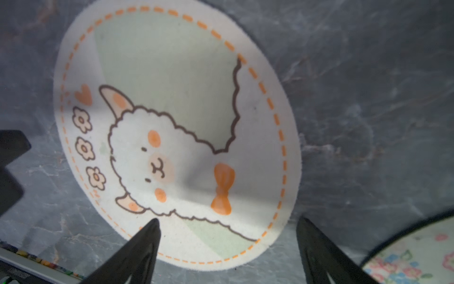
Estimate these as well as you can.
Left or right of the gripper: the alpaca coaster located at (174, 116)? left
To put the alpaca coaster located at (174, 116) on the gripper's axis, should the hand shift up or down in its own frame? up
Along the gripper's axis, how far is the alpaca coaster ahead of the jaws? 3.0 cm
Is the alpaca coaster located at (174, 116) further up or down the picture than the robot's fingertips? up
